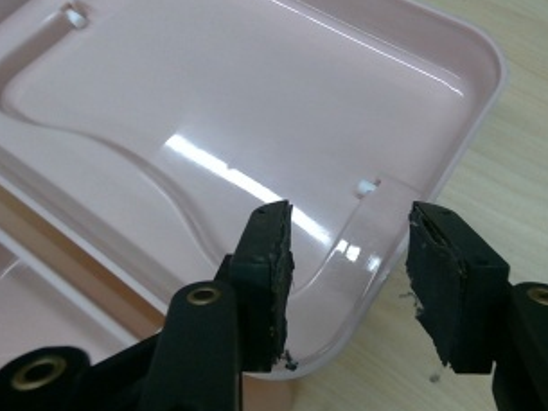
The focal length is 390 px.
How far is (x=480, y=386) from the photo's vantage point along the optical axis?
0.201 m

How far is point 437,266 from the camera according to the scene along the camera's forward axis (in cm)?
8.0

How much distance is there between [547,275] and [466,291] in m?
0.188

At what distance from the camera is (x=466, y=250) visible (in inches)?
2.89

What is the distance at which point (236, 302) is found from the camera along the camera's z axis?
6.9 cm

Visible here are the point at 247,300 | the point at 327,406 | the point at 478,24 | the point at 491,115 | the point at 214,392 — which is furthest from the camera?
the point at 478,24

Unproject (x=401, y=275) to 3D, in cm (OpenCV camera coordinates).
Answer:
(7.6, 4.2, 22.6)

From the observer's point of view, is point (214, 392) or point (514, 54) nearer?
point (214, 392)

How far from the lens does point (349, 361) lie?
0.218 m

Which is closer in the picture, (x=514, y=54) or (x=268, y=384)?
(x=268, y=384)

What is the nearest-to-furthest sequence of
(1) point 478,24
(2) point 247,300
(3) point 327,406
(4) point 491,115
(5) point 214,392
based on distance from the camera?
(5) point 214,392 < (2) point 247,300 < (3) point 327,406 < (4) point 491,115 < (1) point 478,24

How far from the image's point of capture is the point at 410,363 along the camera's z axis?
21.2 cm

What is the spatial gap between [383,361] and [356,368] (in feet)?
0.052

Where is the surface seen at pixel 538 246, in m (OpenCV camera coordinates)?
(0.156, 0.025, 0.215)

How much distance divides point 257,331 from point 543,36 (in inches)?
11.64

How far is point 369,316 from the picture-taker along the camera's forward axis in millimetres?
223

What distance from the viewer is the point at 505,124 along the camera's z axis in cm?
23.9

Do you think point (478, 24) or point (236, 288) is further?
point (478, 24)

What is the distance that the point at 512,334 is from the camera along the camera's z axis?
0.205ft

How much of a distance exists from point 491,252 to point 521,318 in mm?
15

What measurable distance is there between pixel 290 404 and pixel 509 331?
18.1cm

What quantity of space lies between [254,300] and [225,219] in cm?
10.8

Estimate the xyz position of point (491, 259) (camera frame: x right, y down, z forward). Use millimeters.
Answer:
(41, 10, 69)
